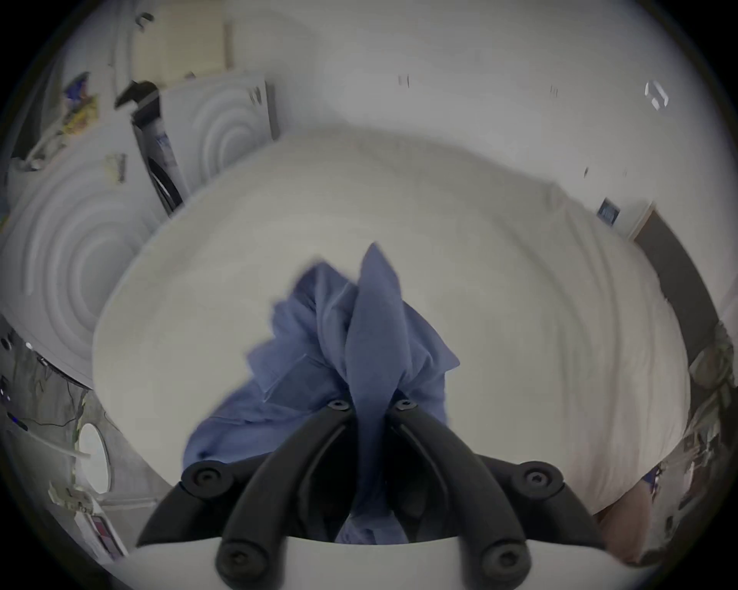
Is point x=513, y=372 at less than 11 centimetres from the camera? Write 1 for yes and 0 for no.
0

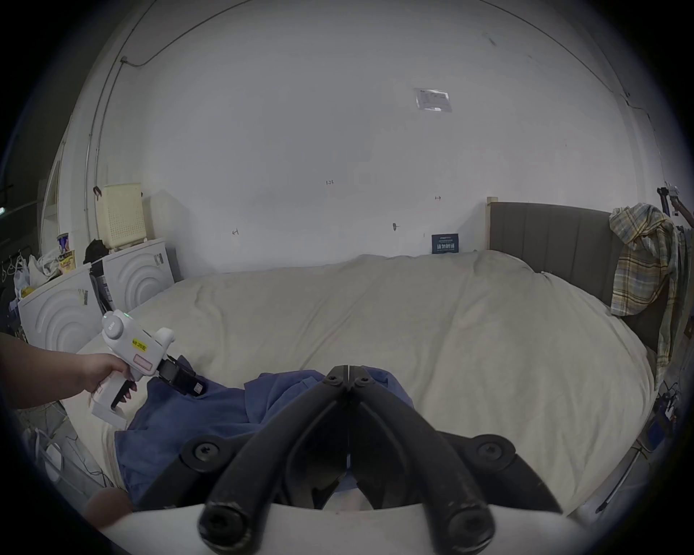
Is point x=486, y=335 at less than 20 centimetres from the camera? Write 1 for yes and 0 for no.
0

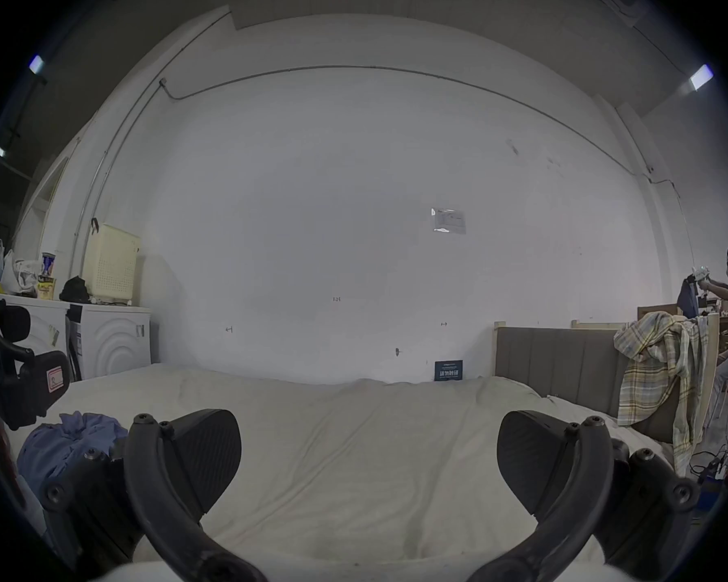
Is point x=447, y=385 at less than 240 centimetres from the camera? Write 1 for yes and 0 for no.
1

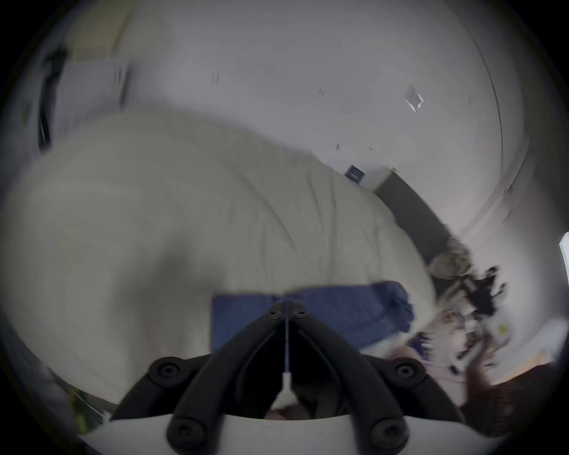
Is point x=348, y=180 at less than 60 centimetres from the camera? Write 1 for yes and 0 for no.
0

